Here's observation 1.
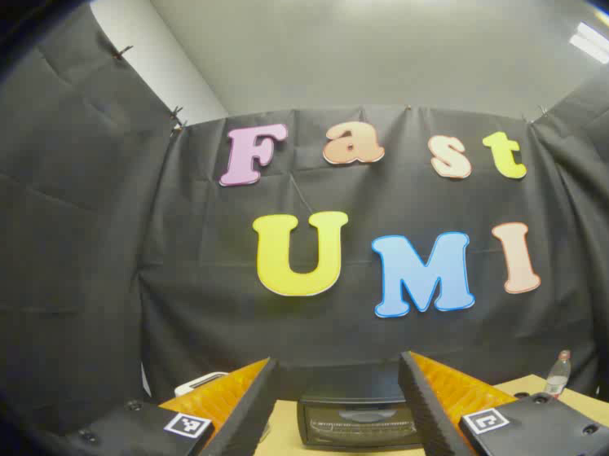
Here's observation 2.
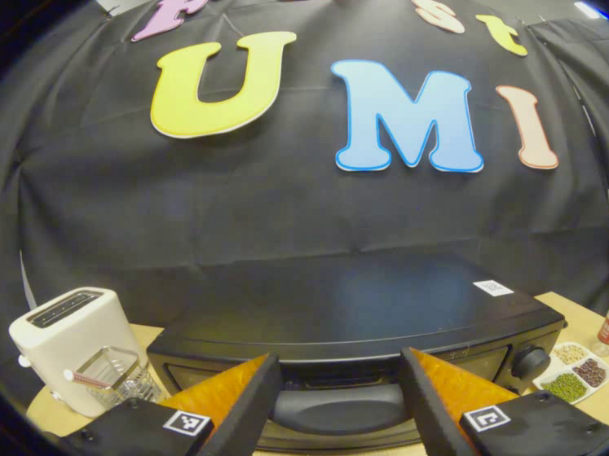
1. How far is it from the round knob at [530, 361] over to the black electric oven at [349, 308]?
17.6 centimetres
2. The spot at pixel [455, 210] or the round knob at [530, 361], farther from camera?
the spot at pixel [455, 210]
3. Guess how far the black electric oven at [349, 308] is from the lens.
21.3 centimetres
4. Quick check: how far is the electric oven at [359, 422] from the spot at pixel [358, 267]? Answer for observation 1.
57.9 centimetres
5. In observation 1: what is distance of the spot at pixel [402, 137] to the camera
107.6 centimetres
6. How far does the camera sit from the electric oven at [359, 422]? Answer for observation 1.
40.9 centimetres
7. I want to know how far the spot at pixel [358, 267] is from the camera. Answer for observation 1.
88.0 centimetres
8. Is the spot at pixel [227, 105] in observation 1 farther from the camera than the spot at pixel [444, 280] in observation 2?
yes
